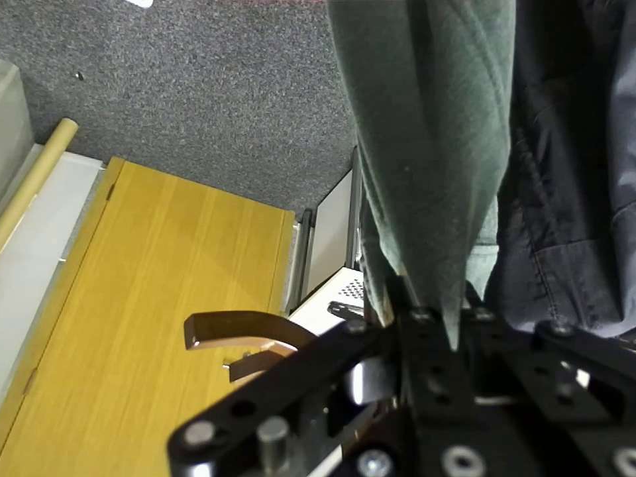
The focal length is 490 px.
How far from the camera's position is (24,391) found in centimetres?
182.4

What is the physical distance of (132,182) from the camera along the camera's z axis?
2.411m

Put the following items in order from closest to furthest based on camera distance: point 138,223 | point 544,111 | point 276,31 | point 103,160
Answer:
point 544,111
point 276,31
point 138,223
point 103,160

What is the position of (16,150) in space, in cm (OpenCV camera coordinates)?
(-136.7, -40.3, 228.0)

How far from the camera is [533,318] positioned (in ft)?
0.929

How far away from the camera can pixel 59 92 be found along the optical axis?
7.091ft

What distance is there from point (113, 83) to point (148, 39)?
1.066ft

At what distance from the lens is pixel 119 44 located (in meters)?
1.898

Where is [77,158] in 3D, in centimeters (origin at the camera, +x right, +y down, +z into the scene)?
(-118.1, -39.5, 245.3)

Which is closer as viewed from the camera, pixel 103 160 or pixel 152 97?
pixel 152 97

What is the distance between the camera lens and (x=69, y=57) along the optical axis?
6.483 ft

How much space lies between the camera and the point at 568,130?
0.308m

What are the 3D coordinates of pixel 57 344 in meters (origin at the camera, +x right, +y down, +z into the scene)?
(-1.009, 0.412, 1.938)

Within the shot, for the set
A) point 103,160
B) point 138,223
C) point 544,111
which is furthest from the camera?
point 103,160

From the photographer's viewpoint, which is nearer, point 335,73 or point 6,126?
point 335,73

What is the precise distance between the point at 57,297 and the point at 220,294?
0.648m

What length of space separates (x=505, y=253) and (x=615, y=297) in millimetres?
69

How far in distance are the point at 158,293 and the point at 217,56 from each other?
1.029 m

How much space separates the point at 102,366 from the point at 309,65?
1.417m

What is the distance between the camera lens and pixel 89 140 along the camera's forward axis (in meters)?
2.413

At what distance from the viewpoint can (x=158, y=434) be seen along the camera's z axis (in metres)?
1.872

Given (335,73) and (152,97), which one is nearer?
(335,73)

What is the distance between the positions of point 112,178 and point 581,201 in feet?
7.865
